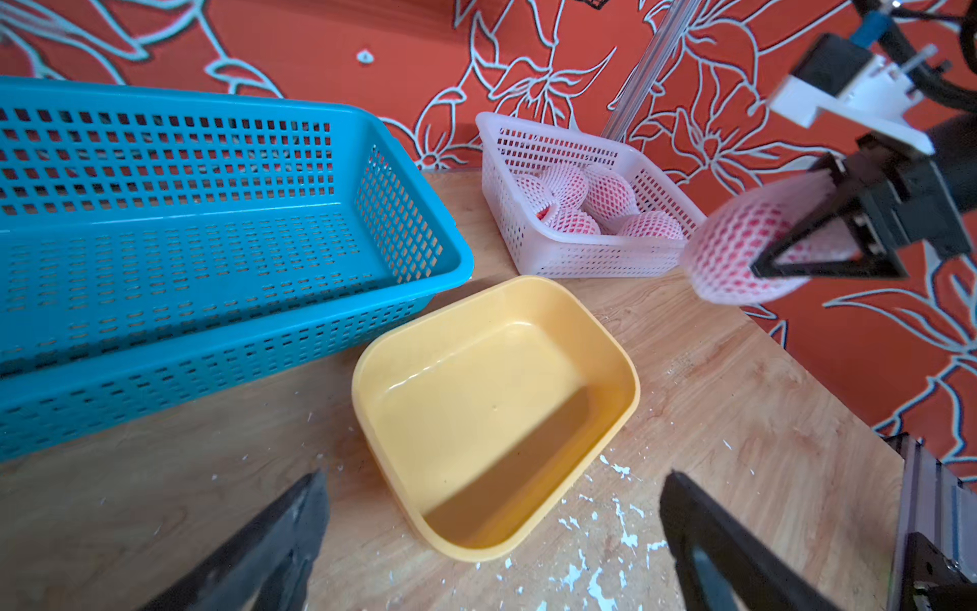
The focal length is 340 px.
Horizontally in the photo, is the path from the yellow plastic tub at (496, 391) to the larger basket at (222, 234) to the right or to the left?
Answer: Left
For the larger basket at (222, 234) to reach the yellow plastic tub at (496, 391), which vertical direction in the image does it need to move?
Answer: Down
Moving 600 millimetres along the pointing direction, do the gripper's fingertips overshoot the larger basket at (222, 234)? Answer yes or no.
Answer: Yes
